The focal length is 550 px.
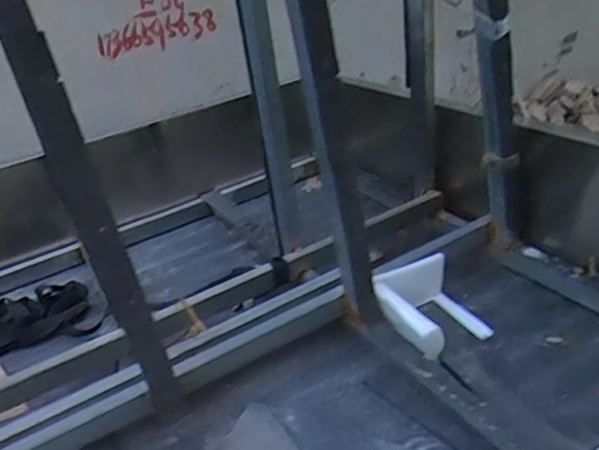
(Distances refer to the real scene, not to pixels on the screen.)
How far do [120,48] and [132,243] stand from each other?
1.07 meters

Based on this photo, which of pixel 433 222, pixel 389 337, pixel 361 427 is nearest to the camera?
pixel 361 427

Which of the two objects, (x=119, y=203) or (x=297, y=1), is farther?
(x=119, y=203)

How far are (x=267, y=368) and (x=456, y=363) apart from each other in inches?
15.20

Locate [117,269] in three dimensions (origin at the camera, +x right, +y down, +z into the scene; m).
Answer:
(-0.295, 0.072, 0.896)

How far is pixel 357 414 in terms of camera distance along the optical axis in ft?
3.39

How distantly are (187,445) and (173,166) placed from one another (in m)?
1.32

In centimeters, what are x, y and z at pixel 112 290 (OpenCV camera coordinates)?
(-31.2, 10.9, 91.9)

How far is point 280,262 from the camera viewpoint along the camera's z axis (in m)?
1.34

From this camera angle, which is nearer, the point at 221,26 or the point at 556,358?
the point at 556,358

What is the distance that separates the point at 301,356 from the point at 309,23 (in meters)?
0.67

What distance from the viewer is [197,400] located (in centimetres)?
104.0

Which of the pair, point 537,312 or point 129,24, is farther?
point 129,24

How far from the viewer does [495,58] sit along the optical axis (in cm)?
107.0

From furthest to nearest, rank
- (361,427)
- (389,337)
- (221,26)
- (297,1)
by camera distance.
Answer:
(221,26) > (389,337) > (361,427) > (297,1)

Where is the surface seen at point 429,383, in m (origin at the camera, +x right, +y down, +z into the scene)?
(0.235, 0.284, 0.994)

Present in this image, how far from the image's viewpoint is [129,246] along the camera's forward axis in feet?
5.51

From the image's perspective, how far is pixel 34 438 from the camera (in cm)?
95.7

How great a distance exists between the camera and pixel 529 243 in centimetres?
128.9

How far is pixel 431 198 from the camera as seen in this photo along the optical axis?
146.9 centimetres

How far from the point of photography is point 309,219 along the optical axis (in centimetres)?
129.6

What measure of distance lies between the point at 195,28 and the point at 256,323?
158.3cm

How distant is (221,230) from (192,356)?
0.68 metres
